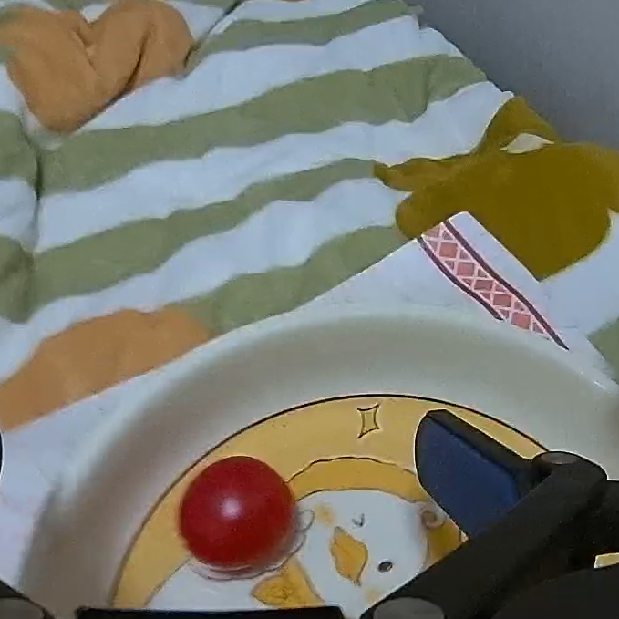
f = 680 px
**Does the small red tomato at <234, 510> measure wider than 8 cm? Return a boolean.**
false

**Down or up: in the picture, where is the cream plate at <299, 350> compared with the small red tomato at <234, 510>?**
up

